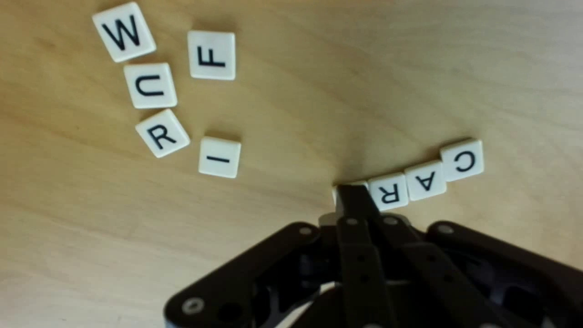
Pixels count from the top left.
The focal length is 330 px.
Prompt: If the image were flipped top-to-bottom, would the tile at x=161, y=130 lie to the right or left of the handiest letter block at x=462, y=155?
[A] left
[B] right
Response: [A] left

Prompt: Which way in the image would the handiest letter block at x=462, y=155 need to slide to cover the tile at x=161, y=130, left or right?
[A] right
[B] left
Response: [B] left

